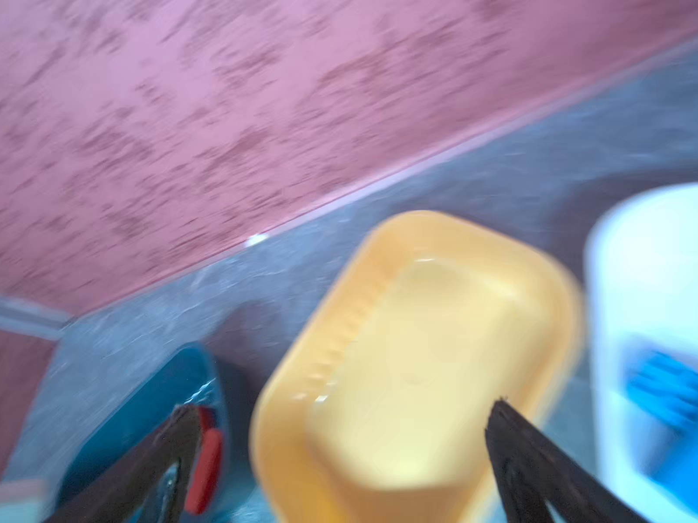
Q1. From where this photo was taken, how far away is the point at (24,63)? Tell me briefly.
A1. Estimated at 248 mm.

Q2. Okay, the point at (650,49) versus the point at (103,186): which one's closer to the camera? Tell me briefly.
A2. Looks like the point at (650,49).

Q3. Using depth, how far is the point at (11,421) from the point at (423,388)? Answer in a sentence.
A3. It's about 825 mm.

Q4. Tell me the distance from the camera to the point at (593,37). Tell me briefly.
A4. About 291 mm from the camera.

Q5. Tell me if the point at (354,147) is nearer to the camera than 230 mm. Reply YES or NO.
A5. NO

